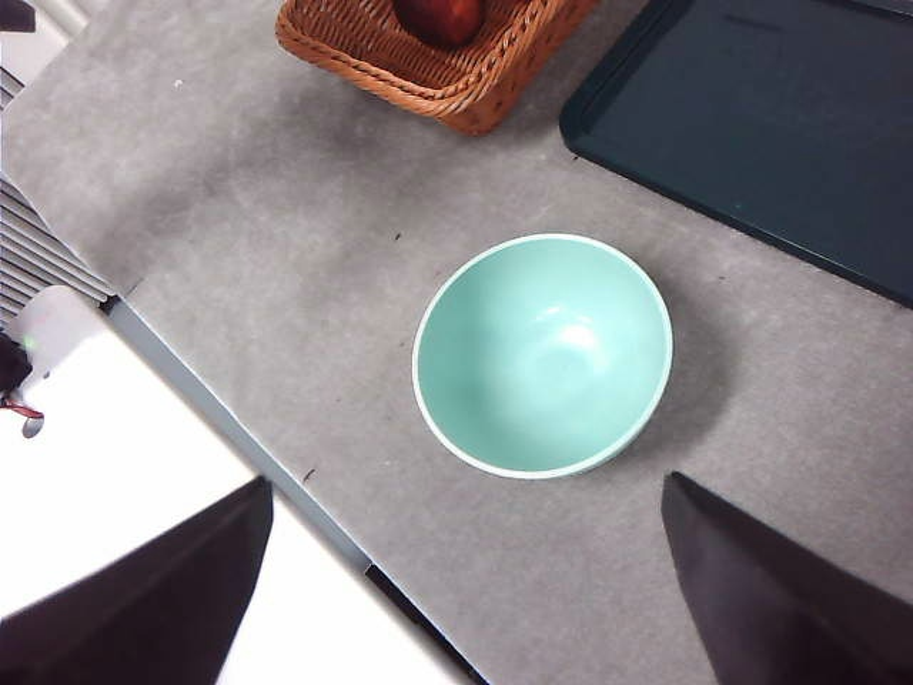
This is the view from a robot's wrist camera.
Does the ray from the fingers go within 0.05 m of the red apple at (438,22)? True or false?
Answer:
False.
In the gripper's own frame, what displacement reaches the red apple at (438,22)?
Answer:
Left by 0.019 m; up by 0.114 m; forward by 0.368 m.
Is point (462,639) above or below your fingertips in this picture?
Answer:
Below.
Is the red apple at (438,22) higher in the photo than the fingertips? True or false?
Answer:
True.
